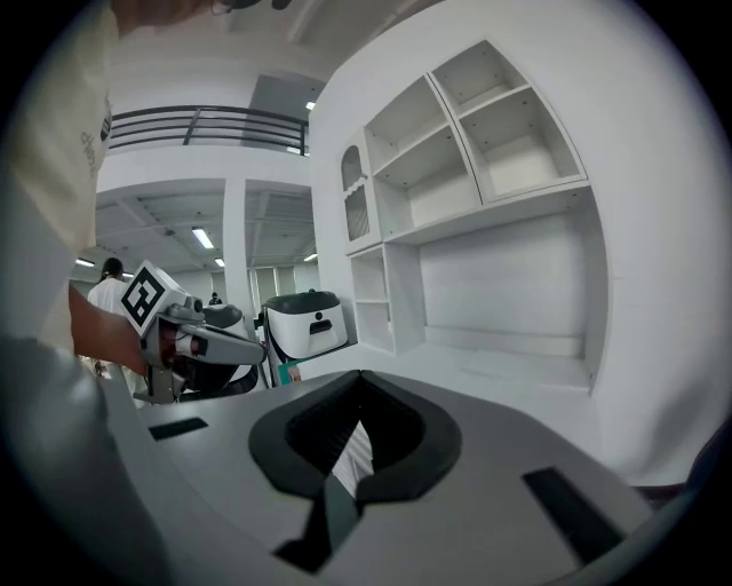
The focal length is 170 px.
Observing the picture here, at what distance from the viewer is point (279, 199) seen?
2276 millimetres

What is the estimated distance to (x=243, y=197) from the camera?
4.866ft

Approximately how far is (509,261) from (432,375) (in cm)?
50.9

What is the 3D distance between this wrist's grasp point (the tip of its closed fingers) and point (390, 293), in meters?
0.638

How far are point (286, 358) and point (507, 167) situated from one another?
1.506m

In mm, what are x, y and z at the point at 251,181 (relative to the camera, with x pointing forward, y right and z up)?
(1547, -1261, 1212)

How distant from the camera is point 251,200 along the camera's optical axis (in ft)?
6.999

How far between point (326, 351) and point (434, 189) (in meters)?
1.183

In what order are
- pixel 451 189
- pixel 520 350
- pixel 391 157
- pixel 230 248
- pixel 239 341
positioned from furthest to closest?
pixel 230 248 → pixel 391 157 → pixel 451 189 → pixel 520 350 → pixel 239 341

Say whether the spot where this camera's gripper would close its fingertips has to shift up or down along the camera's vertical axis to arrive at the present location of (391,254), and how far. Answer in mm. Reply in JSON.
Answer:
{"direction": "up", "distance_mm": 207}

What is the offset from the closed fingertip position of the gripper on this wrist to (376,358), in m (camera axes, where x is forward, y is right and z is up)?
(0.647, 0.066, -0.262)

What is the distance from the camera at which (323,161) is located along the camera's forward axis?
163.5 cm

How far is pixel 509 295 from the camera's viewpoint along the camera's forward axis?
1.791 ft

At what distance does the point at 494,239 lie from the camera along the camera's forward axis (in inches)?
22.32

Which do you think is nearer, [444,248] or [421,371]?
[421,371]

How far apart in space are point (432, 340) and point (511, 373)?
1.435ft

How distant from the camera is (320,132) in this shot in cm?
163.5

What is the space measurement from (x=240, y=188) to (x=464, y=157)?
2052 mm

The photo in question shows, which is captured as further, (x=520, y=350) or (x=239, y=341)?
(x=520, y=350)

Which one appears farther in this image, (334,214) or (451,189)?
(334,214)

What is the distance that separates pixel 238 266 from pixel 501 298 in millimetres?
2002

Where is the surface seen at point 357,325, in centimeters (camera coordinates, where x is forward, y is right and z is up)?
(95.8, -3.6, -20.2)

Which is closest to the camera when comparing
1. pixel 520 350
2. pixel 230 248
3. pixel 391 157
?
pixel 520 350

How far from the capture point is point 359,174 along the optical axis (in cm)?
77.5

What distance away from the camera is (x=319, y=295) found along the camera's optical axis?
3.916 ft

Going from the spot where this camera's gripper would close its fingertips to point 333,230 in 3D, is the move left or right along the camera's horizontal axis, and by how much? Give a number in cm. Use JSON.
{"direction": "left", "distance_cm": 28.1}

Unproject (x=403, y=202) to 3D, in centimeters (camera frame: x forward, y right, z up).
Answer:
(82.4, 20.3, 45.2)
